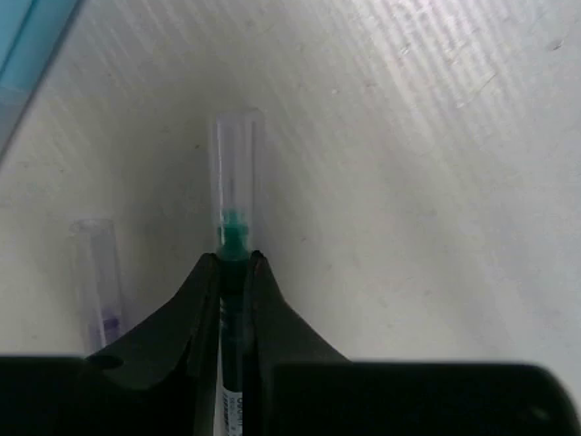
Estimate depth: pixel column 117, row 58.
Answer:
I'd say 5.2 in.
Say whether pixel column 331, row 186 is located less than 10 in from the camera that shot this.
Answer:
Yes.
the depth at pixel column 474, row 95?
Answer:
Around 5.3 in.
What's the distance from my viewpoint to pixel column 20, row 414?
Answer:
Roughly 1.3 in from the viewpoint.
